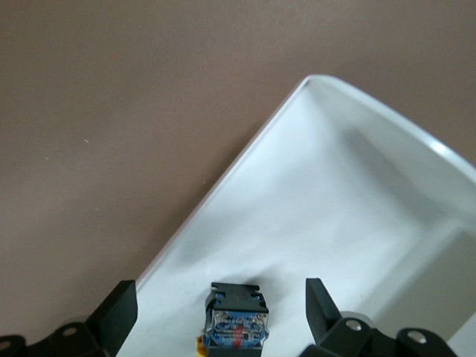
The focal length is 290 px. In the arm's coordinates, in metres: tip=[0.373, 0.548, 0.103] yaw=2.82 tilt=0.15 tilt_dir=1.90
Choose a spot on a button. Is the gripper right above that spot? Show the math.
Button: pixel (236, 316)
Spot straight below the gripper: (219, 264)
Gap right in the image ≈ 0.008 m
Gap up in the image ≈ -0.017 m
Image right, in the arm's axes = (cos(yaw), sin(yaw)) = (cos(2.82), sin(2.82)) = (-0.949, 0.316)
Image up, in the arm's axes = (-sin(yaw), cos(yaw)) = (-0.316, -0.949)
Move = gap right × image right + gap up × image up = 0.008 × (-0.949, 0.316) + (-0.017) × (-0.316, -0.949) = (-0.002, 0.019) m
Target = tip + move = (0.373, 0.548) + (-0.002, 0.019) = (0.371, 0.567) m
Distance to move = √((-0.002)² + 0.019²) = 0.019 m
Lined up (within 0.02 m)? 0.019 < 0.02, so yes
